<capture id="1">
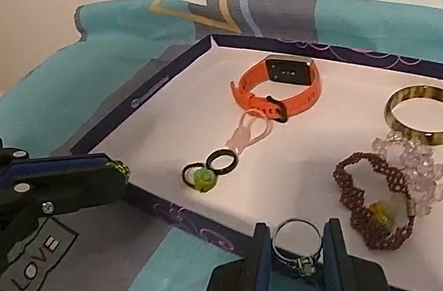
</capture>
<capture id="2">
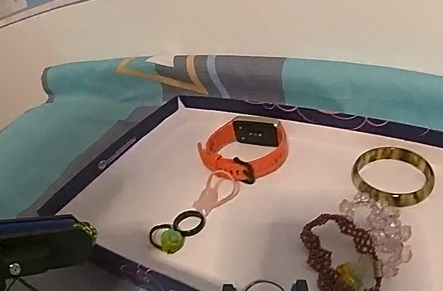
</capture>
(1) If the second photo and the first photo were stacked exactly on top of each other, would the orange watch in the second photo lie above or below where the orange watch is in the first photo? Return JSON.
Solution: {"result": "below"}
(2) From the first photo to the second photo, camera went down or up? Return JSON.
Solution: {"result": "up"}
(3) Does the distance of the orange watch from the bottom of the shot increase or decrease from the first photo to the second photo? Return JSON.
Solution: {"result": "decrease"}
